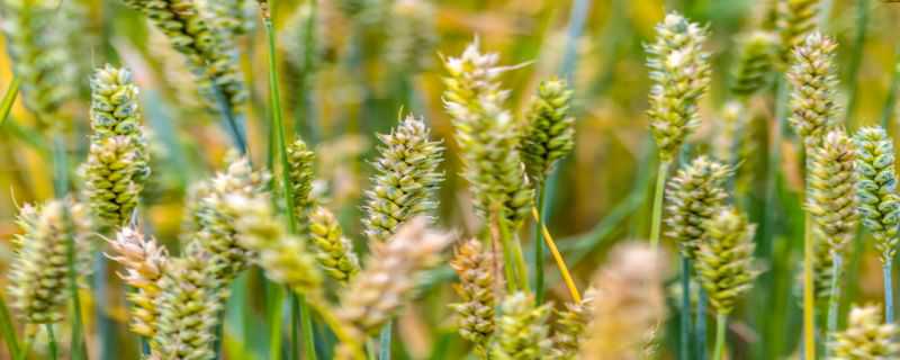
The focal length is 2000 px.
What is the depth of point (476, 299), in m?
0.90
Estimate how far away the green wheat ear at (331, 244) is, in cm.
90.0
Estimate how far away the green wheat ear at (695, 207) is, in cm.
93.9
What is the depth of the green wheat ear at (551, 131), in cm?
92.4
